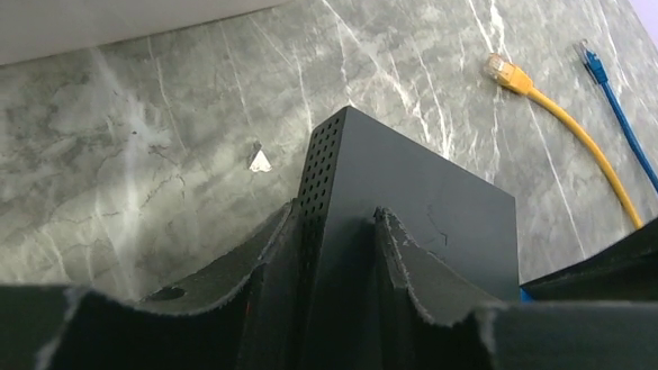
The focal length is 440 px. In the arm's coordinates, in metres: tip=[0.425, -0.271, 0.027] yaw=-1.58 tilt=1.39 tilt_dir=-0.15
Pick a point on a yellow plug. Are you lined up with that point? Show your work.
Yellow plug: at (508, 75)
Spot straight below the gripper: (340, 215)
Gap right in the picture ≈ 0.132 m
Gap up in the picture ≈ 0.127 m
Picture right, in the arm's axes = (cos(yaw), sin(yaw)) = (cos(-1.58), sin(-1.58)) = (-0.009, -1.000)
Picture up, in the arm's axes = (-sin(yaw), cos(yaw)) = (1.000, -0.009)
Move = gap right × picture right + gap up × picture up = 0.132 × (-0.009, -1.000) + 0.127 × (1.000, -0.009) = (0.126, -0.133) m
New position = tip + move = (0.425, -0.271) + (0.126, -0.133) = (0.551, -0.404) m
Distance to move = √(0.126² + (-0.133)²) = 0.183 m
Lined up (within 0.02 m)? 0.183 ≥ 0.02, so no
